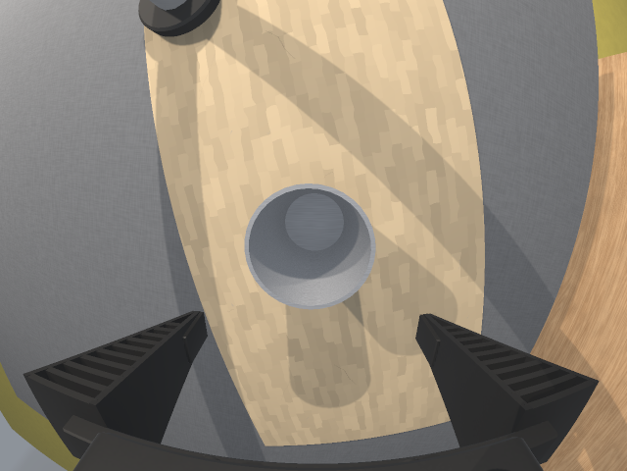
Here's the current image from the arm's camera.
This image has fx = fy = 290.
Q1. how much do i slide the jaws over and up or down so they're lined up on the spot at column 262, row 16
Measure in centimetres.
A1. left 4.8 centimeters; up 21.0 centimeters

Q2. In this image, is the cup at column 310, row 246 less than 20 centimeters from the tips of the fingers? Return a boolean.
A2. true

Q3. wrist view, fingers at the spot at column 269, row 449, up or down?
A3. down

Q4. Estimate the left/right move needed to align the gripper with the spot at column 269, row 449. Measure in centimetres.
A4. left 6.7 centimeters

Q5. fingertips to the spot at column 269, row 449, forward component along the approach axis only? Measure in centimetres.
A5. 17.8 centimeters

Q6. How much reach is still needed along the approach axis to get level with the spot at column 339, row 447? Measure in centimetres.
A6. 17.3 centimeters

